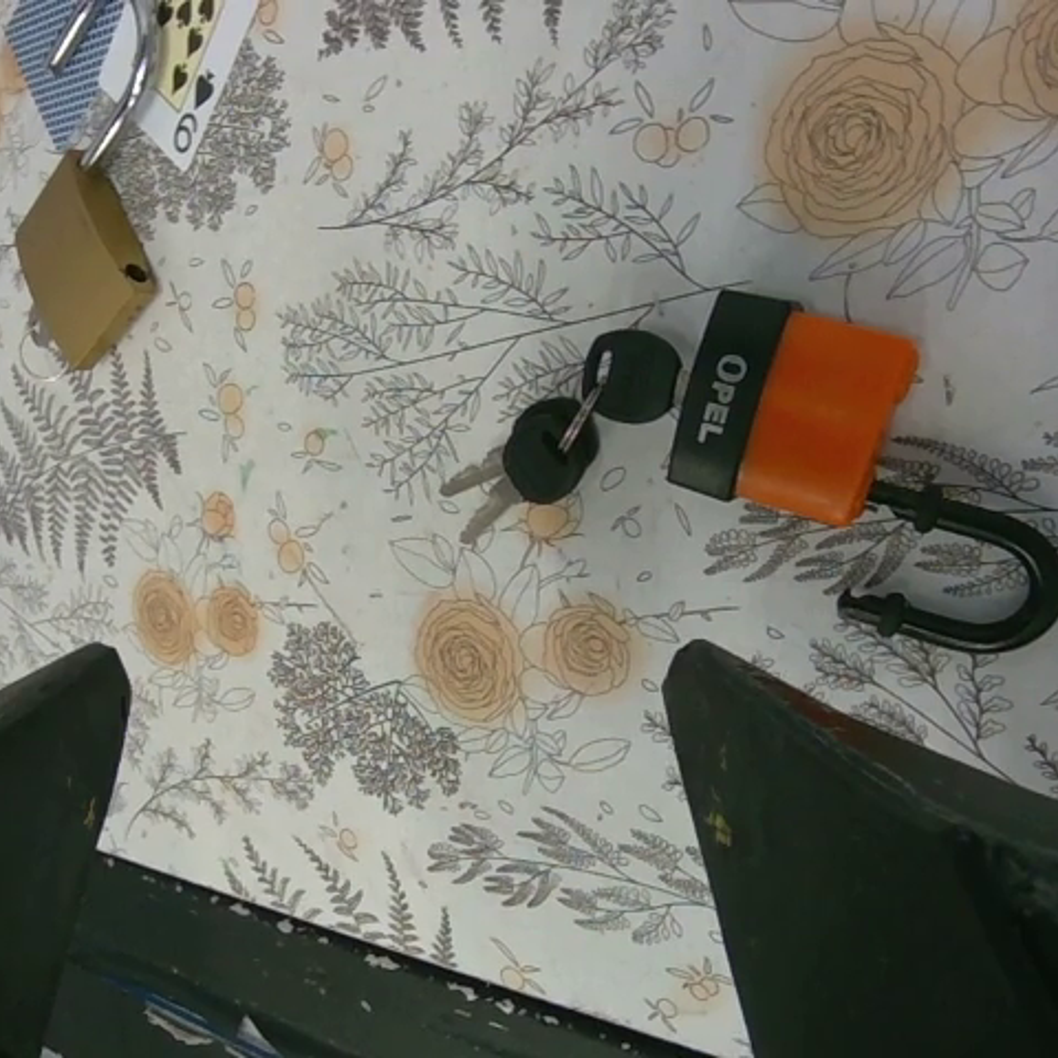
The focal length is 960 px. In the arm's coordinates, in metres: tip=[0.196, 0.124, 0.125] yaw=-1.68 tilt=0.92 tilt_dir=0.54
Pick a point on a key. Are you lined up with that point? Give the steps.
Key: pixel (629, 373)
Where the gripper would land if it went straight down: (699, 540)
Gap right in the picture ~ -0.012 m
Gap up in the picture ~ 0.042 m
Picture right, in the arm's axes = (cos(yaw), sin(yaw)) = (cos(-1.68), sin(-1.68)) = (-0.109, -0.994)
Picture up, in the arm's axes = (-sin(yaw), cos(yaw)) = (0.994, -0.109)
Move = gap right * picture right + gap up * picture up = -0.012 * (-0.109, -0.994) + 0.042 * (0.994, -0.109) = (0.043, 0.007) m
New position = tip + move = (0.196, 0.124) + (0.043, 0.007) = (0.239, 0.131) m
Distance to move = sqrt(0.043**2 + 0.007**2) = 0.044 m
Lined up (within 0.02 m)? 0.044 >= 0.02, so no
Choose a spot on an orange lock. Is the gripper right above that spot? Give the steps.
Orange lock: pixel (803, 375)
Where the gripper would land if it went straight down: (699, 540)
Gap right in the picture ~ 0.030 m
Gap up in the picture ~ 0.041 m
Picture right, in the arm's axes = (cos(yaw), sin(yaw)) = (cos(-1.68), sin(-1.68)) = (-0.109, -0.994)
Picture up, in the arm's axes = (-sin(yaw), cos(yaw)) = (0.994, -0.109)
Move = gap right * picture right + gap up * picture up = 0.030 * (-0.109, -0.994) + 0.041 * (0.994, -0.109) = (0.037, -0.034) m
New position = tip + move = (0.196, 0.124) + (0.037, -0.034) = (0.233, 0.090) m
Distance to move = sqrt(0.037**2 + (-0.034)**2) = 0.050 m
Lined up (within 0.02 m)? 0.050 >= 0.02, so no
